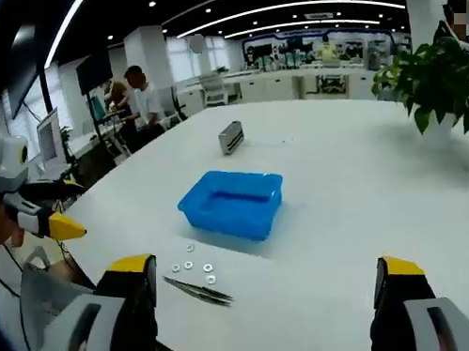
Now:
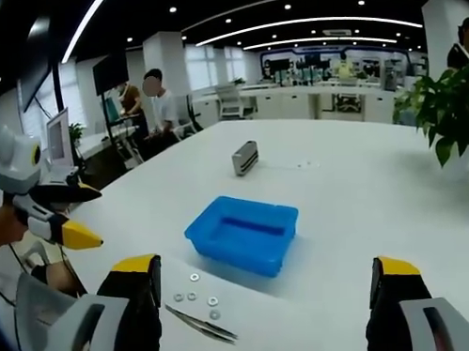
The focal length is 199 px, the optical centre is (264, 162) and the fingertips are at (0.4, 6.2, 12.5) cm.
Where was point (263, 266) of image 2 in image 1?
[253, 231]
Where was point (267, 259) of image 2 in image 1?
[256, 225]
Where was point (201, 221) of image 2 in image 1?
[192, 194]
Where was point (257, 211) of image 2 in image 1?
[244, 182]
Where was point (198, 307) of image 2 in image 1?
[194, 275]
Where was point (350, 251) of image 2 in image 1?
[336, 215]
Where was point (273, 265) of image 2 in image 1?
[262, 230]
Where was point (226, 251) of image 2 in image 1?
[218, 220]
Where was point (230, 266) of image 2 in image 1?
[222, 234]
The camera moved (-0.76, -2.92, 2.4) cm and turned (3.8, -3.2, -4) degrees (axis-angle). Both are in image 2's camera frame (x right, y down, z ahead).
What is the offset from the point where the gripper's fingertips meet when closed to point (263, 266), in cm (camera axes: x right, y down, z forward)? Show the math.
Match in image 1: (253, 231)
Lens distortion: too large to triangulate
Depth by eye ≈ 26.0 cm
Right of the camera ≈ -0.2 cm
Down from the camera ≈ 15.0 cm
Offset = (right, down, depth) − fingertips = (-0.2, 15.0, 26.0) − (0.4, 6.2, 12.5) = (-0.6, 8.8, 13.5) cm
If I closed now, would that point be between the fingertips? no
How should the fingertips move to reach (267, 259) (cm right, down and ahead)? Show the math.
Match in image 1: (256, 225)
Lens distortion: too large to triangulate
Depth by eye ≈ 24.5 cm
Right of the camera ≈ 0.3 cm
Down from the camera ≈ 13.1 cm
Offset = (right, down, depth) − fingertips = (0.3, 13.1, 24.5) − (0.4, 6.2, 12.5) = (-0.1, 6.9, 12.0) cm
If I closed now, would that point be between the fingertips? no
